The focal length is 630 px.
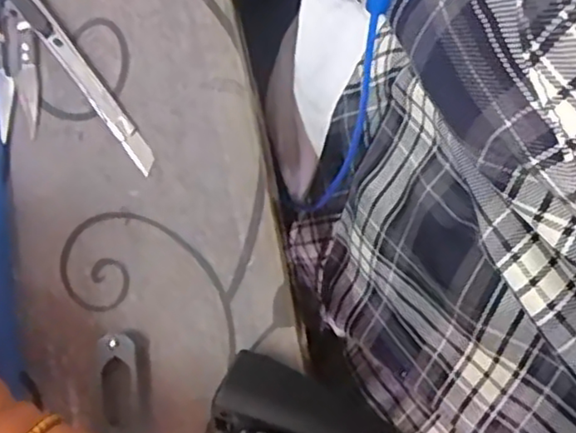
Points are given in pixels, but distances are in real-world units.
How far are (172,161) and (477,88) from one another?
0.561ft

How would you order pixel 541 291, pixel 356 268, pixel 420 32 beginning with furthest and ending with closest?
pixel 356 268 → pixel 541 291 → pixel 420 32

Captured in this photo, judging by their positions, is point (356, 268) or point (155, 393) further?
point (356, 268)

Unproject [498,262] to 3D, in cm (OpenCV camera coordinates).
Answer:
(7.2, 1.6, 21.3)

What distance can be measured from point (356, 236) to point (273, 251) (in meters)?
0.043

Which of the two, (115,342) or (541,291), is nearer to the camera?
(541,291)

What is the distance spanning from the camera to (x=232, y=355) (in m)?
0.274

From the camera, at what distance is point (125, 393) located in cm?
28.2

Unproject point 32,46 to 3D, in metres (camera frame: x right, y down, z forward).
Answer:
(-0.119, -0.080, 0.295)

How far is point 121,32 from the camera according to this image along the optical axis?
0.297m

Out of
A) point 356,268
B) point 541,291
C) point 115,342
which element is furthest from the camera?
point 356,268

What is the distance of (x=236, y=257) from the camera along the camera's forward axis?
27.8 cm

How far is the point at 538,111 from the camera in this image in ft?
0.433

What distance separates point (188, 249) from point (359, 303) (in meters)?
0.090

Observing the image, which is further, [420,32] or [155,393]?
[155,393]

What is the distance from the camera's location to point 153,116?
29.1 cm

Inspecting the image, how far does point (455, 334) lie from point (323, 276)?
9.0cm

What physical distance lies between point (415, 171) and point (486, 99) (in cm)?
10.9

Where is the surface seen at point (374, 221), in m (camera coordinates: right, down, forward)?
(0.039, 0.002, 0.278)

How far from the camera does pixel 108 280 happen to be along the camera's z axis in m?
0.286

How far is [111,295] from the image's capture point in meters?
0.285

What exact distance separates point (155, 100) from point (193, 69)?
23mm

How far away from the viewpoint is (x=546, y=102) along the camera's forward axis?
12.8 centimetres
